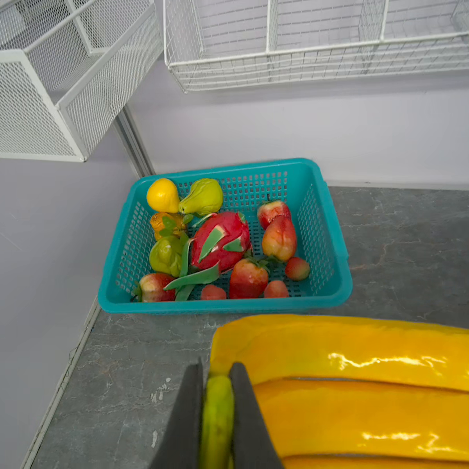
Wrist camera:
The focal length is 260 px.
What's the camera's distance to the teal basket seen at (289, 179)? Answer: 49.1 centimetres
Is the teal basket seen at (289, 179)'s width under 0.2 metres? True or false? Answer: False
